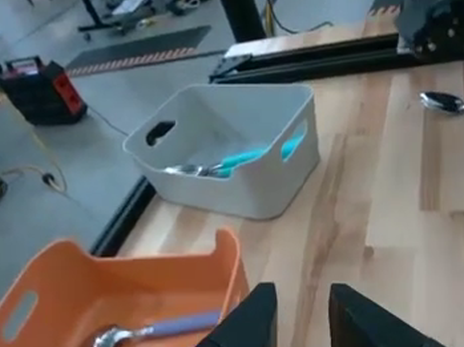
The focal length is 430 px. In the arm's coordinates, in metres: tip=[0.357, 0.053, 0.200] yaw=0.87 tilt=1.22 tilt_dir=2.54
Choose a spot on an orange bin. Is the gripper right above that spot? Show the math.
Orange bin: at (88, 317)
Spot straight below the gripper: below the image
Offset right in the image ≈ -0.241 m
Offset up in the image ≈ 0.184 m
Image right, in the arm's axes = (cos(yaw), sin(yaw)) = (cos(0.87), sin(0.87)) = (0.645, 0.764)
Image up, in the arm's axes = (-sin(yaw), cos(yaw)) = (-0.764, 0.645)
Move = offset right × image right + offset up × image up = -0.241 × (0.645, 0.764) + 0.184 × (-0.764, 0.645) = (-0.296, -0.065) m
Goal = tip + move = (0.357, 0.053) + (-0.296, -0.065) = (0.061, -0.012) m
Length of the move = √((-0.296)² + (-0.065)²) = 0.303 m
Lined up (within 0.02 m)? 0.303 ≥ 0.02, so no
